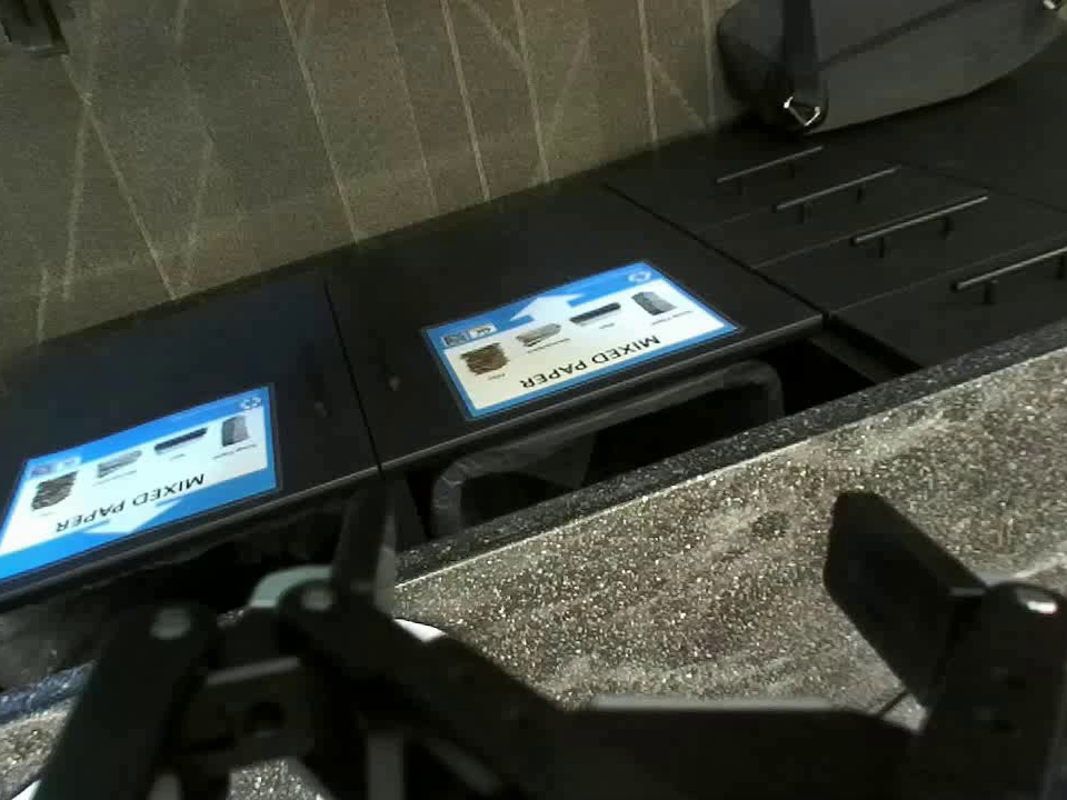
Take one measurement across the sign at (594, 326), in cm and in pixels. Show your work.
True size ≈ 26.8 cm
Endpoints: (448, 374), (691, 296)
Apparent size = √((691 - 448)² + (374 - 296)²) = 255 px
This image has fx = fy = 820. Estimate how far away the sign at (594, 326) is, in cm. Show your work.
Distance = focal length · true size / apparent size = 820 · 26.8 / 255 = 86.2 cm
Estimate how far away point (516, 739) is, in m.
0.082
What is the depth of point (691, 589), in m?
0.658
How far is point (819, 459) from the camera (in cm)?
61.1
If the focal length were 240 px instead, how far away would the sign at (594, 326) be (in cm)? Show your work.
Distance = focal length · true size / apparent size = 240 · 26.8 / 255 = 25.2 cm
